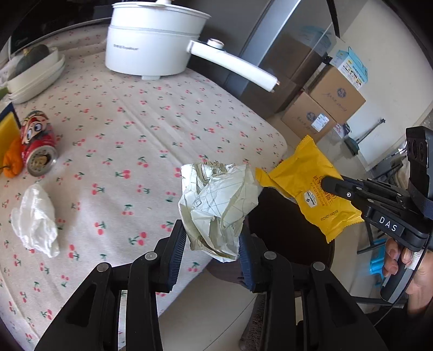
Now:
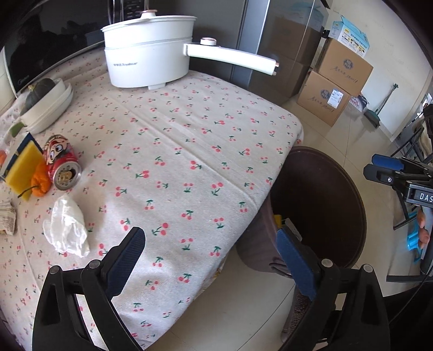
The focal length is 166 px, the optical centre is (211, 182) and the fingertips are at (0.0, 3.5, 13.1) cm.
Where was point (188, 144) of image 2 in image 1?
[174, 147]
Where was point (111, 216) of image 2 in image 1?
[84, 215]
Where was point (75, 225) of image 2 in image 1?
[45, 221]
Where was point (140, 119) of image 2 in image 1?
[128, 110]
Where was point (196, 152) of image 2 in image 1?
[182, 158]
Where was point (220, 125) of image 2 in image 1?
[209, 134]
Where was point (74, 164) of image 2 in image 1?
[51, 149]
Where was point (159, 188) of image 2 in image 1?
[140, 192]
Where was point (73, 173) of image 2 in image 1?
[48, 159]
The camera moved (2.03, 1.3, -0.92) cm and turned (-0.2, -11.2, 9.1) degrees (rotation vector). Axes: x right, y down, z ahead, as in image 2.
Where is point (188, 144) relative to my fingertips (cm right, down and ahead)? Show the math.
Same point in image 1: (174, 147)
Lens distortion: small
Without the rotation = (174, 147) rotated by (0.2, 11.2, -9.1) degrees = (202, 151)
Parallax in x = 202 - 188 = 14 px
Pixels from centre = 202 - 211 = -9 px
Depth = (focal length * move right - pixels from centre * move ahead) / parallax = (166 * 2.03 - (-9) * (-0.92)) / 14 = (336.98 - 8.28) / 14 = 328.7 / 14 = 23.5 cm
Right of the camera ~ -3.4 cm
Down from the camera ~ -5.5 cm
From the fingertips = (right, down, depth) - fingertips = (-3.4, -5.5, 23.5) - (0.0, 3.5, 13.1) = (-3.4, -9.0, 10.4) cm
Would the fingertips close on that exact spot? no
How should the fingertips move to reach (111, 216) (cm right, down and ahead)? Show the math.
Same point in image 1: (84, 215)
Lens distortion: too large to triangulate
Estimated depth ~ 16.3 cm
Right of the camera ~ -11.5 cm
Down from the camera ~ 3.9 cm
From the fingertips = (right, down, depth) - fingertips = (-11.5, 3.9, 16.3) - (0.0, 3.5, 13.1) = (-11.5, 0.4, 3.2) cm
Would the fingertips close on that exact spot? no
